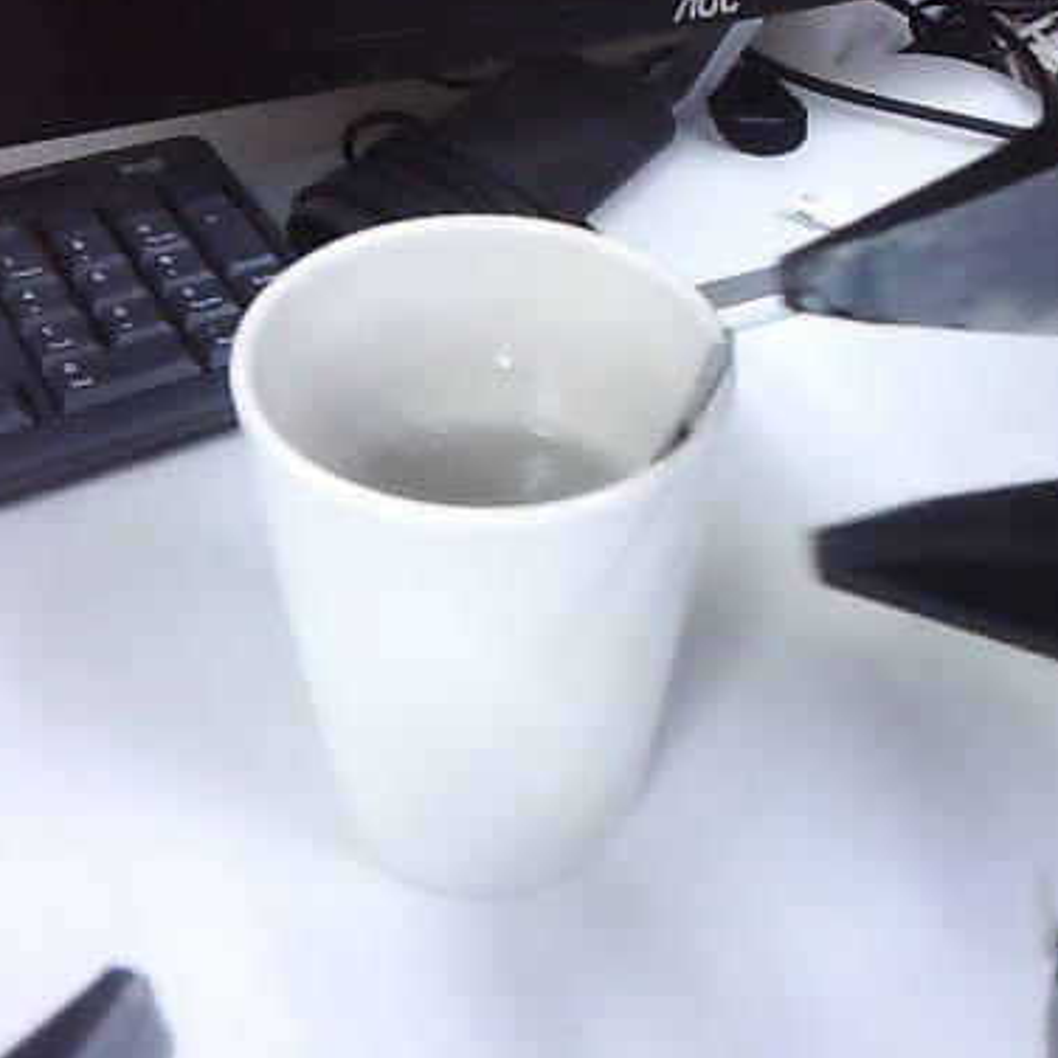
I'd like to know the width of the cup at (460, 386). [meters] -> That'd be about 0.073 m.
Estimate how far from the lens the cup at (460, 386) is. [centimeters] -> About 25.7 cm from the camera.
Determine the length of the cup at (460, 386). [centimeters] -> around 13.3 cm
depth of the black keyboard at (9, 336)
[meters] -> Somewhere near 0.340 m.
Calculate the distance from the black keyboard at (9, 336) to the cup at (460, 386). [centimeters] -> Approximately 15.9 cm.
